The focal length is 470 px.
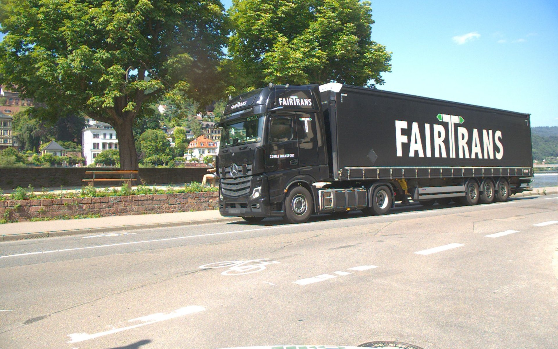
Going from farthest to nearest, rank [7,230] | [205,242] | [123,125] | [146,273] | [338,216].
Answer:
[123,125] → [338,216] → [7,230] → [205,242] → [146,273]

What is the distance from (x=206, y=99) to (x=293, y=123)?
1055cm

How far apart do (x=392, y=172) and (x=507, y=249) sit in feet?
24.1

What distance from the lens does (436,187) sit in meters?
17.7

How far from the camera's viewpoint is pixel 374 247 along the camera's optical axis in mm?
9010

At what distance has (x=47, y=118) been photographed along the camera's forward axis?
2529cm

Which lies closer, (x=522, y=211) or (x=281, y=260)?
(x=281, y=260)

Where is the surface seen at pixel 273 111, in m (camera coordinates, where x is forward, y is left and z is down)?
(13.14, 0.29, -1.60)

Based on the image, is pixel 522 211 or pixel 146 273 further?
pixel 522 211

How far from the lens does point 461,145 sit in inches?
744

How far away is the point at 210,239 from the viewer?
10180 mm

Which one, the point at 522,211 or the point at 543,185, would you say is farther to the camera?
the point at 543,185

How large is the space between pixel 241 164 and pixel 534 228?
7.87 meters

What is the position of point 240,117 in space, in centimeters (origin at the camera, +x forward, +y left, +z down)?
(1407, 130, -156)

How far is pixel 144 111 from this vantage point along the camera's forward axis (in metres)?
25.5

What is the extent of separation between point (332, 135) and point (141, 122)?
1472cm

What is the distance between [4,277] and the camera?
22.1 feet

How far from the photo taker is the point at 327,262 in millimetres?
7666

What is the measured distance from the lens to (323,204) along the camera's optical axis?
13976mm

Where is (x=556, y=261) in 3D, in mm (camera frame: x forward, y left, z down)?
(7730, -4502, 1411)

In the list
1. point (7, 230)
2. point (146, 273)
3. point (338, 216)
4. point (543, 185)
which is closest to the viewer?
point (146, 273)

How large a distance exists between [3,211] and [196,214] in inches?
231

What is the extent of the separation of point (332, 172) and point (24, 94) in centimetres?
1813
